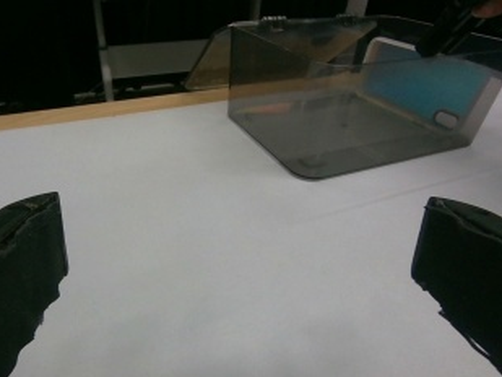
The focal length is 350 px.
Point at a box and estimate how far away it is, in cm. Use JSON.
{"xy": [351, 106], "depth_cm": 27.1}
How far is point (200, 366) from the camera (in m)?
0.171
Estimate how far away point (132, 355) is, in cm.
17.5
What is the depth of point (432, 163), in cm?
33.8
